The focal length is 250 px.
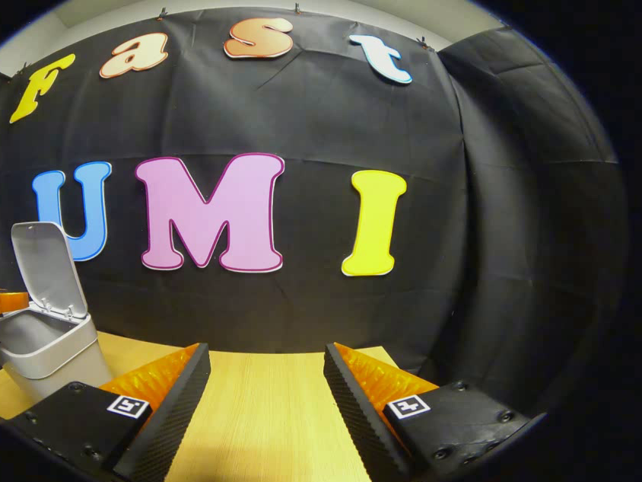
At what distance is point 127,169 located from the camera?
45.1cm

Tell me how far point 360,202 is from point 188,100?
57.5cm

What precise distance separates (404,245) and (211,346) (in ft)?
2.259

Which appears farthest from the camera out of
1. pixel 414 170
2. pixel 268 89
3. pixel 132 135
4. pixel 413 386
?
pixel 414 170

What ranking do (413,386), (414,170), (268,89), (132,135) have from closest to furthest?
1. (413,386)
2. (132,135)
3. (268,89)
4. (414,170)

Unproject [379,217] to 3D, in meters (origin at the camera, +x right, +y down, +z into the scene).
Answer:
(0.169, -0.075, 0.683)

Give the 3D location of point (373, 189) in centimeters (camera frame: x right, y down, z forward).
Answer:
(15.1, -16.1, 66.1)

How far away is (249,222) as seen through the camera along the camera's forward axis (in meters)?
0.575

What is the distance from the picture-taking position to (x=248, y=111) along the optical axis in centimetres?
53.6

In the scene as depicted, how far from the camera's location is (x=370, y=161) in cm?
65.2

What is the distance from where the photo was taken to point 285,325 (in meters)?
0.672

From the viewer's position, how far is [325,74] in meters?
0.594

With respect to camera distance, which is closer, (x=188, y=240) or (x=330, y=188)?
(x=188, y=240)

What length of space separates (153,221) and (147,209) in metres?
0.040

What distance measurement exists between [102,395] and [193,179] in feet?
1.889

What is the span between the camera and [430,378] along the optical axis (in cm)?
81.4

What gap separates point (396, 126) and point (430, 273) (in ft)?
1.803

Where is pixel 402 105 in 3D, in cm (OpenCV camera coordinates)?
(31.3, -51.0, 67.9)

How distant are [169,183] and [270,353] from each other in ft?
2.106

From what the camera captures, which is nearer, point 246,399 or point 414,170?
point 246,399

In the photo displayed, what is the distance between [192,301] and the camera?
1.895ft

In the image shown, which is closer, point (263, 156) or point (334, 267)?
point (263, 156)

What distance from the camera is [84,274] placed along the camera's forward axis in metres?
0.457
